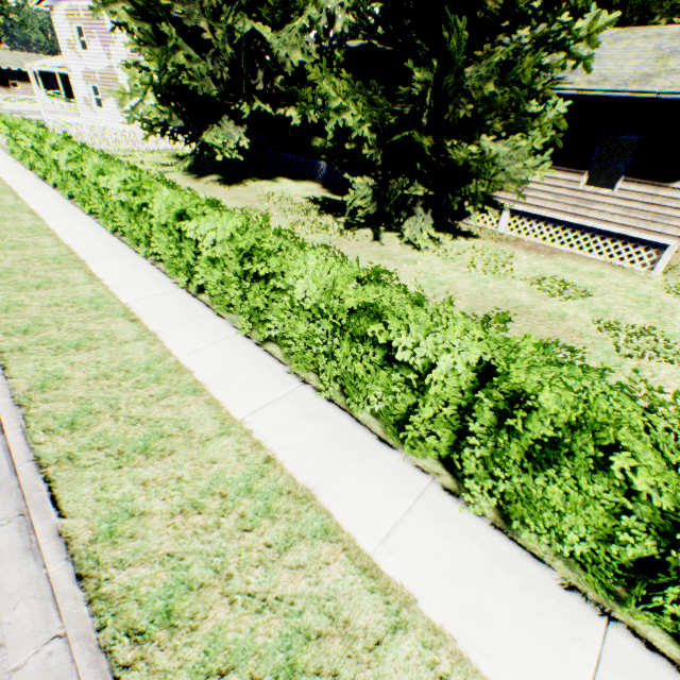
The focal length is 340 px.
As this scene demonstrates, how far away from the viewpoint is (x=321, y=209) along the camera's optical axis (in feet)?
46.2

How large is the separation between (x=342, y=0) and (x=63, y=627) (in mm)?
13676

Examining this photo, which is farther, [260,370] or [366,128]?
[366,128]

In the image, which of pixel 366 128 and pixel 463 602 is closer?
pixel 463 602

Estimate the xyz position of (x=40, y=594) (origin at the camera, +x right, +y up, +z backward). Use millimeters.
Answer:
(-2522, -2146, -2867)

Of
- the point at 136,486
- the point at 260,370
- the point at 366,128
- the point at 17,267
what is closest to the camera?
the point at 136,486

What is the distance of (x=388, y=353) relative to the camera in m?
3.69

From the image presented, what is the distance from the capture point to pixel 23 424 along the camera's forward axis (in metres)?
4.11

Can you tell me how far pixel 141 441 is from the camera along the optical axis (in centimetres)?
405

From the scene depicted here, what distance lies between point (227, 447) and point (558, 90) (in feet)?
41.4

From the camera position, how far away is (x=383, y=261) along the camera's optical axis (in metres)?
9.76

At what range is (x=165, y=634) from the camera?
2.62m

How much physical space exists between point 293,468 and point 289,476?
0.12m

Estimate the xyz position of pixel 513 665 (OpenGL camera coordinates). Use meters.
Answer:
(1.35, -2.53, -2.64)

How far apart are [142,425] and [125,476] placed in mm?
716

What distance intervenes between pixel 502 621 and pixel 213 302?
6.44 metres

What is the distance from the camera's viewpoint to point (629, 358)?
21.5ft

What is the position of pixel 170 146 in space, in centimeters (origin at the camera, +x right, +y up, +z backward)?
(-1319, 1509, -2645)

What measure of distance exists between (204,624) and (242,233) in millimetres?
4628

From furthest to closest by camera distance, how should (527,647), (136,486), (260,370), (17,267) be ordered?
(17,267)
(260,370)
(136,486)
(527,647)

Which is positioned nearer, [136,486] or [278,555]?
[278,555]

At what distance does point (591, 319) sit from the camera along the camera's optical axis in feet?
25.4

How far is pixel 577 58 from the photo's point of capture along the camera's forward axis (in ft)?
26.2
